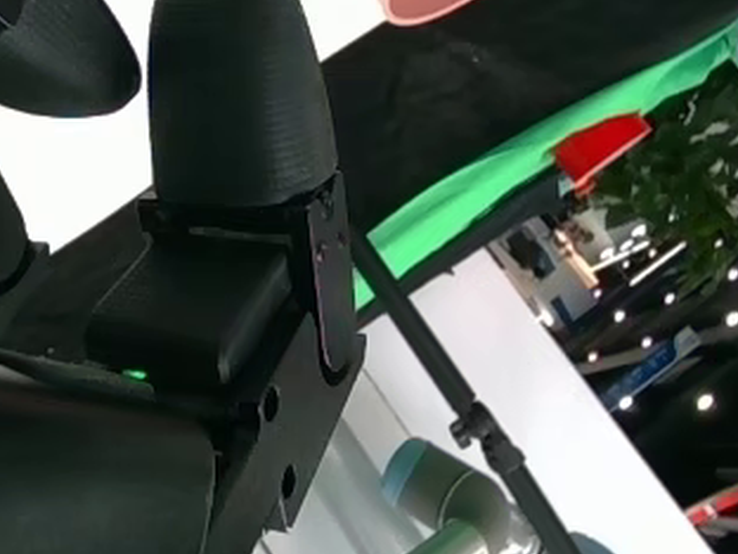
Between the surface at [497, 297] and the surface at [727, 313], the greater distance from the camera belongs to the surface at [727, 313].
Measured from the camera, the farther of the surface at [363, 548] and the surface at [696, 420] is the surface at [696, 420].
Between the surface at [680, 325] and the surface at [20, 181], the object deeper in the scene is the surface at [680, 325].
The surface at [360, 136] sits 89 centimetres from the camera.
Going straight from the surface at [680, 325] to the surface at [727, 313] covers 23 centimetres.
